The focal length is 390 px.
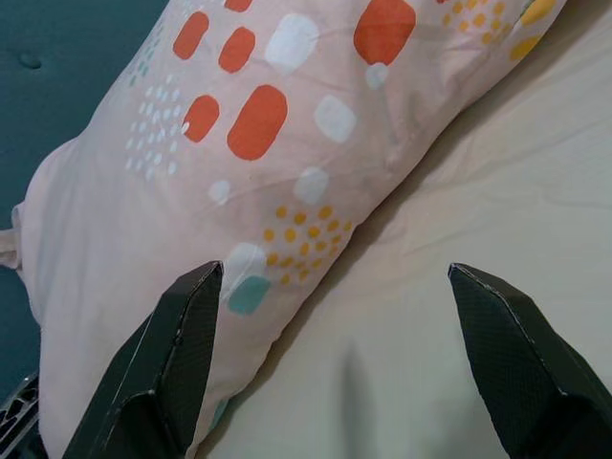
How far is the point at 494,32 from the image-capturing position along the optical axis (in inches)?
8.58

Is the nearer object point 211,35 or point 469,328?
point 469,328

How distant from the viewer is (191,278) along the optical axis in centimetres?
9.6

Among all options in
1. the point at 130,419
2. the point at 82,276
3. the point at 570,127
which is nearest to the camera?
the point at 130,419

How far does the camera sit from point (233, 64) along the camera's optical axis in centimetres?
20.5

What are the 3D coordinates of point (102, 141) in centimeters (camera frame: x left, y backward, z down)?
(14.0, -26.5, -5.8)

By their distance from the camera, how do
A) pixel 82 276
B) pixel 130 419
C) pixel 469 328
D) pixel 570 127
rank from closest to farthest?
1. pixel 130 419
2. pixel 469 328
3. pixel 570 127
4. pixel 82 276

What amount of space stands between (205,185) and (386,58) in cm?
11.6

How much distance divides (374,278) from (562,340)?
0.150 metres

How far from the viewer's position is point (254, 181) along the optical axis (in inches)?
8.00

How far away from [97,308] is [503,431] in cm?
21.5

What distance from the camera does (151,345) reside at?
73 mm

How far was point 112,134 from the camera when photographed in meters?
0.257

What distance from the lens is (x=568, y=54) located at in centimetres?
20.9

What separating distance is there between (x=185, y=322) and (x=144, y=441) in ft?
0.071

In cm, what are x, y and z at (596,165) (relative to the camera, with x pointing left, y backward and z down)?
(-12.6, -16.7, -2.6)

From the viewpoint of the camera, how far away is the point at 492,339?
89mm

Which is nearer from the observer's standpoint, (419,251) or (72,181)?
(419,251)

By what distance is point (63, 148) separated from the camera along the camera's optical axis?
1.139ft

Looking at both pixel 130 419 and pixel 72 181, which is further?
pixel 72 181

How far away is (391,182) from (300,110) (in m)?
0.077

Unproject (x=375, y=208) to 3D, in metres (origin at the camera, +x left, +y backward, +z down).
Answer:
(-0.045, -0.256, -0.011)

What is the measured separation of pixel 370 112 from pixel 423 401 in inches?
5.74
